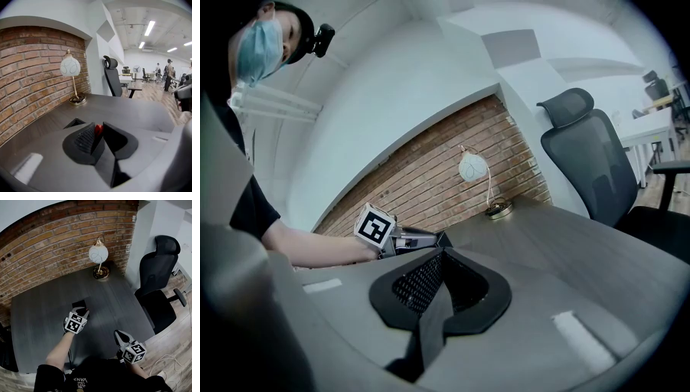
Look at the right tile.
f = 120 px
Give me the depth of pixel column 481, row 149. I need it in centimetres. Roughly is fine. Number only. 69
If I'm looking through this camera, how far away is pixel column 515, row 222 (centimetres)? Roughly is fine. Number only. 40
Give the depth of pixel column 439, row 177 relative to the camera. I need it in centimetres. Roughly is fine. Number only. 77
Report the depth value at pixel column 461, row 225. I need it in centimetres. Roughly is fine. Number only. 69
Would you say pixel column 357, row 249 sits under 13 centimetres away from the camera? No
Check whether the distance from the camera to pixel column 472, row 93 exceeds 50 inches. No
